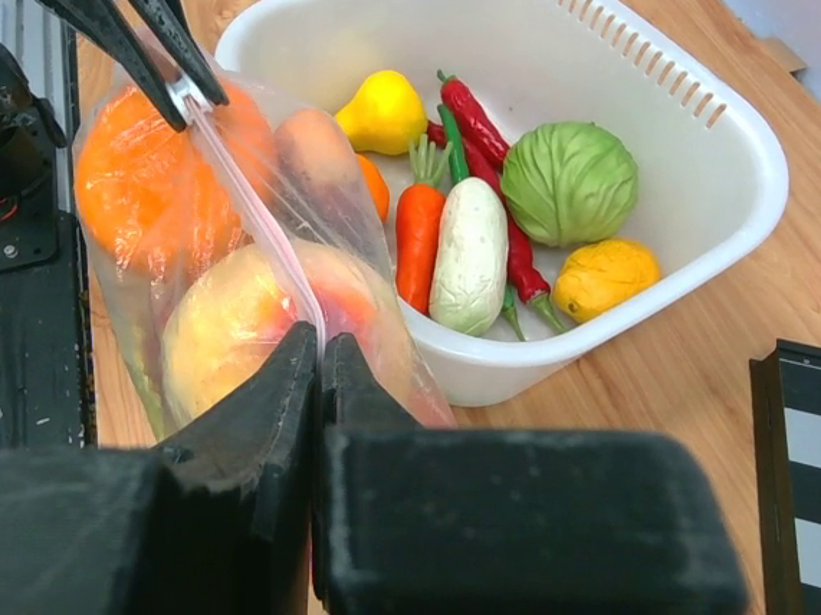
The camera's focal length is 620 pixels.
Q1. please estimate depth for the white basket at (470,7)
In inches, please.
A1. 20.9 in

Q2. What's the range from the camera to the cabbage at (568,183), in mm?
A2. 440 mm

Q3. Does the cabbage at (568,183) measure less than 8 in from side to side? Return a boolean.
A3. true

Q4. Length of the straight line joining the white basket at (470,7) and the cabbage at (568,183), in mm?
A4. 194 mm

